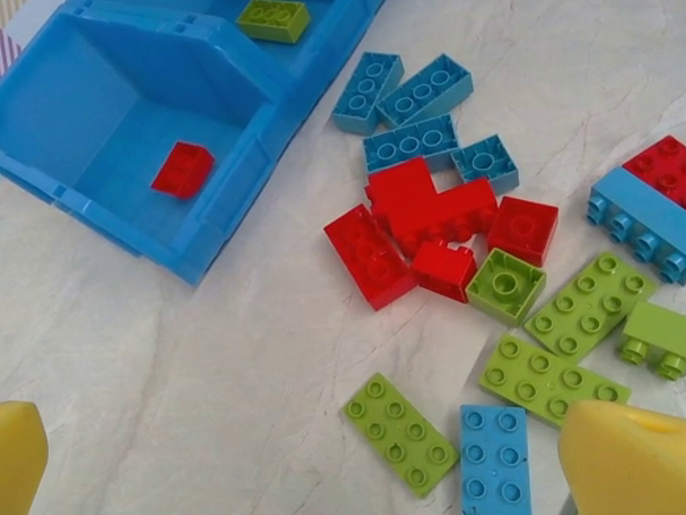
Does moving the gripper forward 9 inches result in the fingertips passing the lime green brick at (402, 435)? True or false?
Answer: true
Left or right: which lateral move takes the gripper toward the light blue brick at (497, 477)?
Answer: right
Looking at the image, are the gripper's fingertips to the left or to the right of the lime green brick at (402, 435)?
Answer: left
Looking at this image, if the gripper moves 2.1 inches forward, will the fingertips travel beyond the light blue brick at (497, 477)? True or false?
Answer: false
